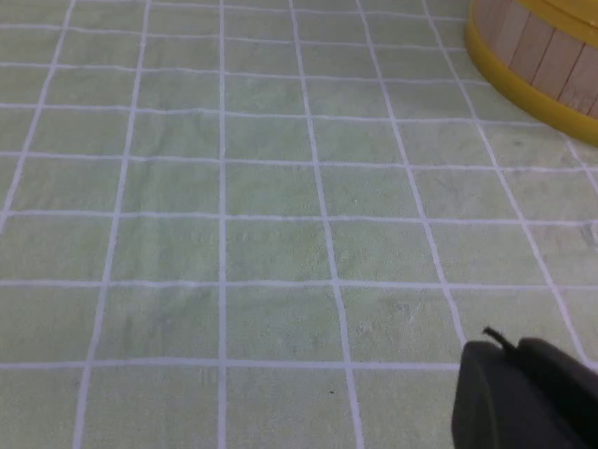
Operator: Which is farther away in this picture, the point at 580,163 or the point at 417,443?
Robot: Farther: the point at 580,163
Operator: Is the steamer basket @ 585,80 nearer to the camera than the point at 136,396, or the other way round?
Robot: The point at 136,396, by the look of it.
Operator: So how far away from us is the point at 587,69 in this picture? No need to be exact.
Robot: 346 mm.
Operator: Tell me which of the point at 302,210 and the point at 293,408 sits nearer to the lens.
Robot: The point at 293,408.
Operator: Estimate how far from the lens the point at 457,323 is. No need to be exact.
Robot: I'd say 267 mm.
